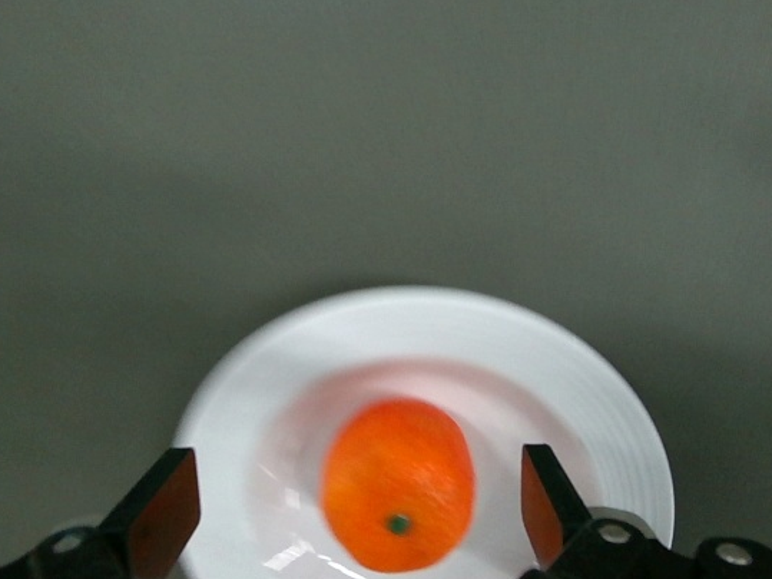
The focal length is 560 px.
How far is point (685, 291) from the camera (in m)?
0.242
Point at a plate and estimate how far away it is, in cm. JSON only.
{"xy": [512, 374], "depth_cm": 23.2}
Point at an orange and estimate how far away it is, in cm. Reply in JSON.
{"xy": [397, 473], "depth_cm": 20.7}
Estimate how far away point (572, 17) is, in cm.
21.7
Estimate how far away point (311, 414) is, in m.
0.243
